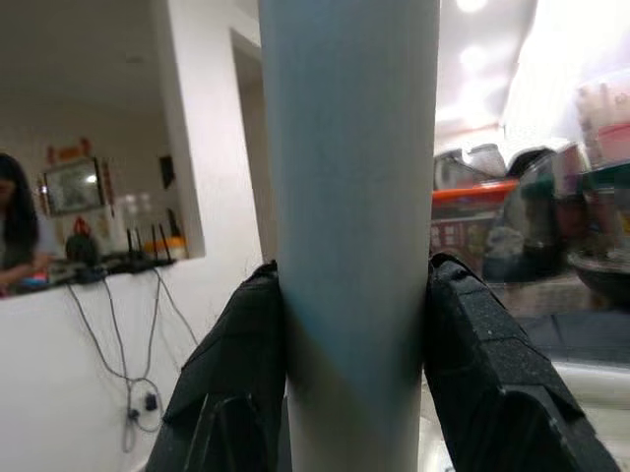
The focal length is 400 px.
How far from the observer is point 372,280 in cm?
7.5

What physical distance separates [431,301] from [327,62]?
0.167ft

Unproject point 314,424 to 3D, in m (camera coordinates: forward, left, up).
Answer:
(0.085, 0.001, -0.041)

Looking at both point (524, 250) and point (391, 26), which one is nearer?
point (391, 26)

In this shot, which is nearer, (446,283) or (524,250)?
(446,283)

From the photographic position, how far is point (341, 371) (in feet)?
0.262

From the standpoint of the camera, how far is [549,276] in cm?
106.3

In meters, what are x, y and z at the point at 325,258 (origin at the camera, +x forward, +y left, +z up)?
(0.075, -0.002, -0.005)

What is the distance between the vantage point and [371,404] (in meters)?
0.081

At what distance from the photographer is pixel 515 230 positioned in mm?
1078

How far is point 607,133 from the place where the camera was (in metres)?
1.067

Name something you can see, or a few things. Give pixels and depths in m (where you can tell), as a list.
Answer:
- leg (348, 225): 0.073 m
- person (21, 225)

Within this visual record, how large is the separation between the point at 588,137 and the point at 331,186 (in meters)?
1.310

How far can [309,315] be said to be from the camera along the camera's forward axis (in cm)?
8.0

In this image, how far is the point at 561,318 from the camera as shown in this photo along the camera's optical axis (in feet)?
2.464

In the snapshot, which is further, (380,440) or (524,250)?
(524,250)

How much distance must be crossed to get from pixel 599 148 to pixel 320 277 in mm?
1307
